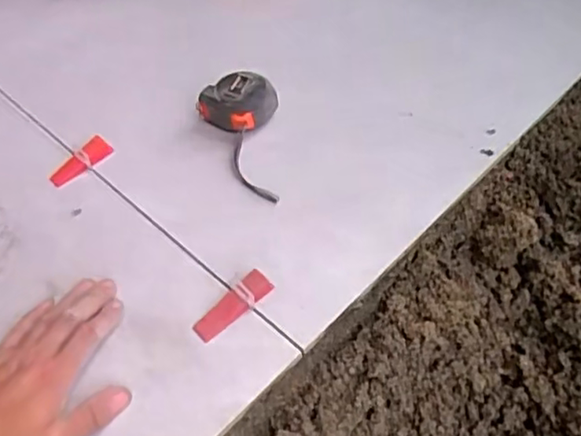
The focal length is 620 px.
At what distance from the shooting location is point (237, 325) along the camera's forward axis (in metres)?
0.52

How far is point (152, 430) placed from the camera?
47.3 cm

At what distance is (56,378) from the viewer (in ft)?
1.55

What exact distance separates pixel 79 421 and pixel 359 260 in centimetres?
25.7

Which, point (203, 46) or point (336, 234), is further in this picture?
point (203, 46)

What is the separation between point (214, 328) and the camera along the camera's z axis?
1.713 ft

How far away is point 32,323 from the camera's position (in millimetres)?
521

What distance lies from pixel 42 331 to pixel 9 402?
2.46 inches

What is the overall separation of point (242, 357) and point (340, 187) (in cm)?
19.3

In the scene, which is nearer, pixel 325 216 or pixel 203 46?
pixel 325 216

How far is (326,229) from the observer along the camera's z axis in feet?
1.88

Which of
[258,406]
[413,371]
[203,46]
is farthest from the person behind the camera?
[203,46]

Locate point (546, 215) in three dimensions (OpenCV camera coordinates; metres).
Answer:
(0.253, -0.003, 0.604)

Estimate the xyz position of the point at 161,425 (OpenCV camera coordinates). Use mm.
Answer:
(-98, 157, 475)

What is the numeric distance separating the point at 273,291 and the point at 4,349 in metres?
0.22

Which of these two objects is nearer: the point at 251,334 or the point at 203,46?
the point at 251,334

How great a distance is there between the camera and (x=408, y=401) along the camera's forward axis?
546mm

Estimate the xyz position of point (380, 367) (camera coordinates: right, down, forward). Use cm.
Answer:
(7.7, 12.8, 53.0)

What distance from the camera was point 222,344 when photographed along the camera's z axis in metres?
0.52

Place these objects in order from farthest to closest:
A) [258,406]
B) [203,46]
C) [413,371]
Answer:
[203,46]
[413,371]
[258,406]

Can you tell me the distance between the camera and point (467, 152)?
60.1cm

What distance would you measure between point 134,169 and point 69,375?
0.24m

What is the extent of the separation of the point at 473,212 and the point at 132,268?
33.1 centimetres
